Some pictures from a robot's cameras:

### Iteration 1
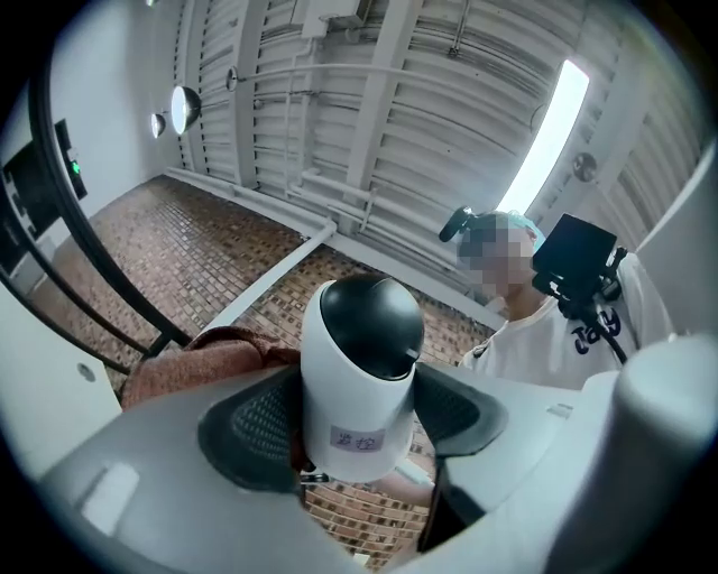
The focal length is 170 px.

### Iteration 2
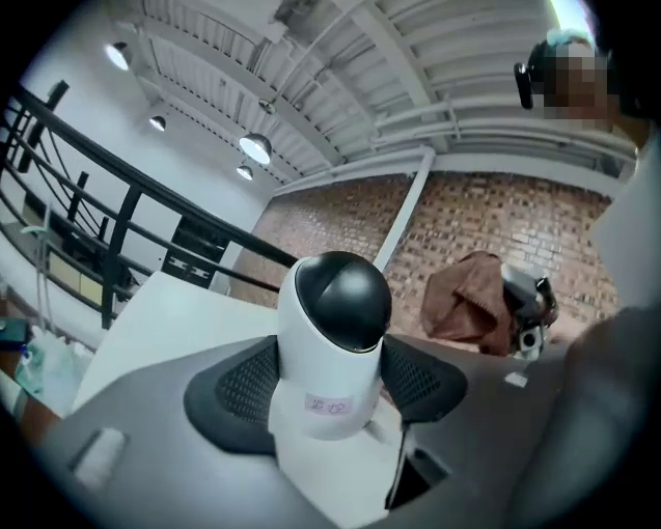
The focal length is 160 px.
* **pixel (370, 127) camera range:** 57 in
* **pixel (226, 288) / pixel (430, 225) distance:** 243 in
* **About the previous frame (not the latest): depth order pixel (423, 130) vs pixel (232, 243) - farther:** pixel (232, 243)
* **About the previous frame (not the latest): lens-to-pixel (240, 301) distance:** 37 in
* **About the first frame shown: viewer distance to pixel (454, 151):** 45 in
